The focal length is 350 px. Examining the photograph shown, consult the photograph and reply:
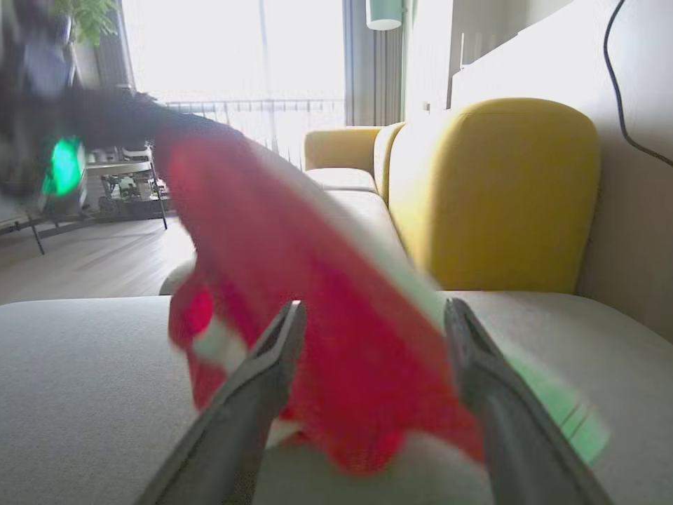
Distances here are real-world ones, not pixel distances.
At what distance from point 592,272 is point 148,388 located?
2.455 ft

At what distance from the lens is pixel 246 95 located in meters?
4.050

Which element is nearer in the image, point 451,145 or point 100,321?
point 100,321

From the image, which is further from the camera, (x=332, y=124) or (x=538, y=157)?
(x=332, y=124)

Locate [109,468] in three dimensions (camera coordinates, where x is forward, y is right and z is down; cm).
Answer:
(26.7, -17.8, 16.9)

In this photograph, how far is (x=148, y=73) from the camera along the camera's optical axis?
13.182ft

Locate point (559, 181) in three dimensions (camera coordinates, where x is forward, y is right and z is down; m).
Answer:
(0.599, 0.404, -0.130)

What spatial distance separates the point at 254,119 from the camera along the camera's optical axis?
411.8 cm

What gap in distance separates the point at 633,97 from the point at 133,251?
235.2cm

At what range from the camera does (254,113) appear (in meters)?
4.107

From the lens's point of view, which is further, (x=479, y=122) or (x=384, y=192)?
(x=384, y=192)

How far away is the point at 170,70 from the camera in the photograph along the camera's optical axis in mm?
4004

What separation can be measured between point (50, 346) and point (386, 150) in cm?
165.5

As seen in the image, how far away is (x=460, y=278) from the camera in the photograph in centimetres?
68.3

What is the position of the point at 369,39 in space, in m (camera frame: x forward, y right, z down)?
(3.579, 0.333, -2.122)

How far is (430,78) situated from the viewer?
2.224 meters

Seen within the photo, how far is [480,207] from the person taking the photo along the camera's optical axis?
641mm

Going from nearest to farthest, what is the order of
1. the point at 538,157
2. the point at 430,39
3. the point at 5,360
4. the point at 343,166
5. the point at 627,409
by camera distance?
the point at 627,409 → the point at 5,360 → the point at 538,157 → the point at 430,39 → the point at 343,166

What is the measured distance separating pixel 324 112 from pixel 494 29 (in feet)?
8.357

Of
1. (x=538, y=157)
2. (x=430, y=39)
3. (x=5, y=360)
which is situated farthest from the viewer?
(x=430, y=39)

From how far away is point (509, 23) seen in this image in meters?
1.644

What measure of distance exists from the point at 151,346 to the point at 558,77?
0.974 metres

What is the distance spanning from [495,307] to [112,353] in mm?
502
